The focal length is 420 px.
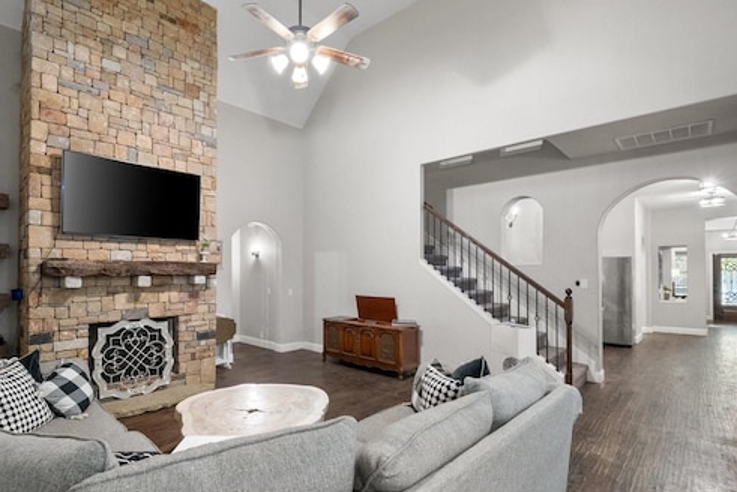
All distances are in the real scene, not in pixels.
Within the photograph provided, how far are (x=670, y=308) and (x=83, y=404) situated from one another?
1196cm

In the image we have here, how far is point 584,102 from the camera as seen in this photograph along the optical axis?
495 centimetres

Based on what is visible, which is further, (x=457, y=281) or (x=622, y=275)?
(x=622, y=275)

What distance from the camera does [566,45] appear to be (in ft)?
16.7

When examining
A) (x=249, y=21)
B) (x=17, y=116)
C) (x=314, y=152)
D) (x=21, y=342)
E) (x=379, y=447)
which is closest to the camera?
(x=379, y=447)

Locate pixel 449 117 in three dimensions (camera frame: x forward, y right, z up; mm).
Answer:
(6076, 1098, 1769)

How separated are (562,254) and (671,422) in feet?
8.52

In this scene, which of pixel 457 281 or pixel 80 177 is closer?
pixel 80 177

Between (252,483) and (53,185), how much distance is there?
4132mm

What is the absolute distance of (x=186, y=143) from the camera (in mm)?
4904

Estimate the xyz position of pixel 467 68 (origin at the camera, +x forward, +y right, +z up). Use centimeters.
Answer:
(593, 130, 237)

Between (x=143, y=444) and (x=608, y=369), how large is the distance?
645cm

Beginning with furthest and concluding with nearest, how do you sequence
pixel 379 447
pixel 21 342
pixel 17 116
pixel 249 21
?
pixel 249 21 > pixel 17 116 > pixel 21 342 > pixel 379 447

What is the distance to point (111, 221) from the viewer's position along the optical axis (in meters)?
4.17

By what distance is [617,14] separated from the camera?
4.82 m

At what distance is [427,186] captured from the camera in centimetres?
788

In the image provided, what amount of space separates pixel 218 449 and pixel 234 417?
178 cm

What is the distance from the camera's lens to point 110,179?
13.6ft

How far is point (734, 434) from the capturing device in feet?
12.8

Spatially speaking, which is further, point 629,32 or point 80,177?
point 629,32

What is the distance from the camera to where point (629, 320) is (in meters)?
8.41

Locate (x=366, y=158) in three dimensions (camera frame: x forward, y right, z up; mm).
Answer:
(7032, -54, 1431)

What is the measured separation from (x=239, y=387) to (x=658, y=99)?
4.88m
